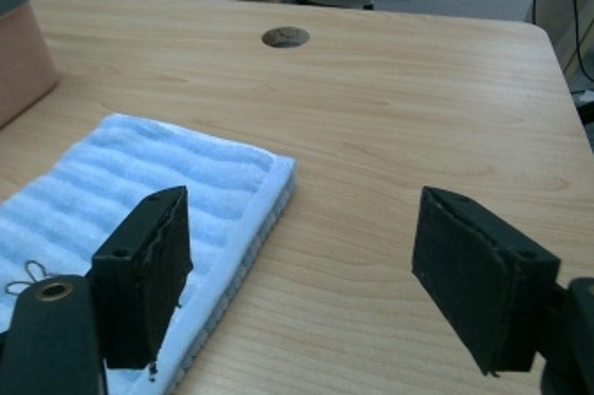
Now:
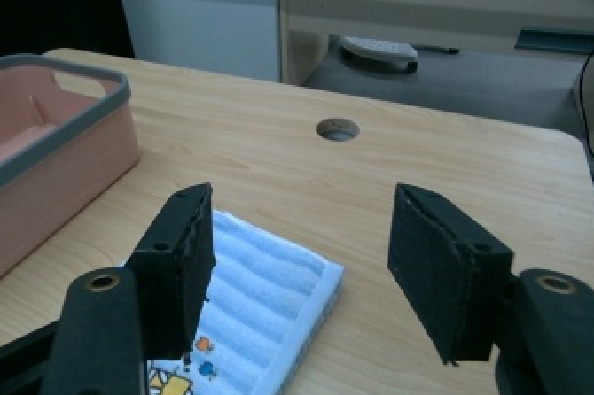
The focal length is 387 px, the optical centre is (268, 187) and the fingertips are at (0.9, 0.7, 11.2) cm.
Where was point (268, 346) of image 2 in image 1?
[208, 251]
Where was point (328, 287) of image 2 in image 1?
[278, 182]
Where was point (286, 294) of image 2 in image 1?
[228, 195]
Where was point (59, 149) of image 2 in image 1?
out of view
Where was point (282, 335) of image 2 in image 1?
[225, 238]
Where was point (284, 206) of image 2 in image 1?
[227, 113]
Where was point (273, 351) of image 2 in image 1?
[214, 256]
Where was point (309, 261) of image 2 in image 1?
[253, 156]
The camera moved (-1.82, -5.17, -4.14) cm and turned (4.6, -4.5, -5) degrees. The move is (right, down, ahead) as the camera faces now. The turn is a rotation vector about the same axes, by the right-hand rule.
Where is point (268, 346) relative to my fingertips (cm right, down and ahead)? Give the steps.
In image 1: (208, 251)
Lens distortion: small
Without the rotation = (208, 251) rotated by (-4.6, 4.5, 5) degrees = (231, 278)
Shift in y = 278 − 346 = -68 px
Pixels from centre = 278 − 187 = 91 px
Depth = (focal length × move down − pixels from centre × move ahead) / shift = (387 × (-5.17) − 91 × (-4.14)) / (-68) = (-2000.79 − (-376.74)) / (-68) = -1624.05 / (-68) = 23.9 cm
Right of the camera = (x − centre x) × depth / focal length = (268 − 268) × 23.9 / 387 = 0.0 cm
Down from the camera = (y − centre y) × depth / focal length = (346 − 187) × 23.9 / 387 = 9.8 cm
From the fingertips = (right, down, depth) − fingertips = (0.0, 9.8, 23.9) − (0.9, 0.7, 11.2) = (-0.9, 9.1, 12.7) cm
Between the fingers? no
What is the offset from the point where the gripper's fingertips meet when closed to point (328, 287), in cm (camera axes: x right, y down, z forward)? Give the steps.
In image 1: (278, 182)
Lens distortion: small
Without the rotation = (278, 182) rotated by (-4.6, 4.5, 5) degrees = (308, 215)
Shift in y = 215 − 287 = -72 px
Pixels from centre = 215 − 187 = 28 px
Depth = (focal length × move down − pixels from centre × move ahead) / shift = (387 × (-5.17) − 28 × (-4.14)) / (-72) = (-2000.79 − (-115.92)) / (-72) = -1884.87 / (-72) = 26.2 cm
Right of the camera = (x − centre x) × depth / focal length = (328 − 268) × 26.2 / 387 = 4.1 cm
Down from the camera = (y − centre y) × depth / focal length = (287 − 187) × 26.2 / 387 = 6.8 cm
From the fingertips = (right, down, depth) − fingertips = (4.1, 6.8, 26.2) − (0.9, 0.7, 11.2) = (3.2, 6.1, 15.0) cm
Between the fingers? no
